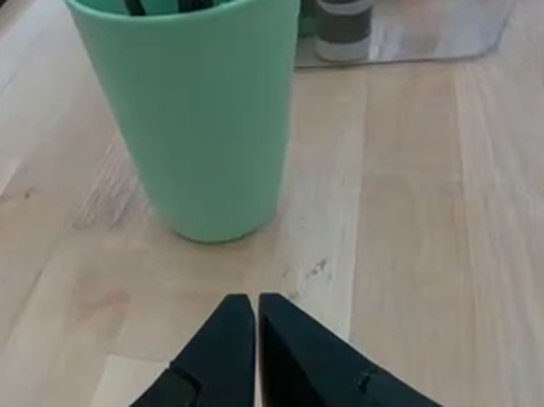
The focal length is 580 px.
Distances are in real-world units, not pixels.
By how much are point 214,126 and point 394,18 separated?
0.233 m

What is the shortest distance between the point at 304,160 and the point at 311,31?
8.7 centimetres

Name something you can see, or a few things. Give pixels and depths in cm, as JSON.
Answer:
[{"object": "cup", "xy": [189, 72], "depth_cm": 19.4}]

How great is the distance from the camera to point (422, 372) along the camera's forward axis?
0.229 meters

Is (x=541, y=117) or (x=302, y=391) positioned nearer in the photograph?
(x=302, y=391)

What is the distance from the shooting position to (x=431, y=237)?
0.274 metres

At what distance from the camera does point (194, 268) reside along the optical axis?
266 mm

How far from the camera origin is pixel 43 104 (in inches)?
14.31

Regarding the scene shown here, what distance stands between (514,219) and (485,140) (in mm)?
55

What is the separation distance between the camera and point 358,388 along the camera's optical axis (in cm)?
7.0

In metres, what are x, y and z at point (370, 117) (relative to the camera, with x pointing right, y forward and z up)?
(0.054, 0.336, 0.048)

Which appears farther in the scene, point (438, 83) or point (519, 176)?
point (438, 83)

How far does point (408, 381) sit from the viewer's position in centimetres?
22.6

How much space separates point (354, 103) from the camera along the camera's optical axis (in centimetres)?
34.5

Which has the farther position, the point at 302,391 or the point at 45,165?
the point at 45,165

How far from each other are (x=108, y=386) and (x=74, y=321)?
37 mm

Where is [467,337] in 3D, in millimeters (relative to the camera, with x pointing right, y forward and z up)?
(75, 238, -53)

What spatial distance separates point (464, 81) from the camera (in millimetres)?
353
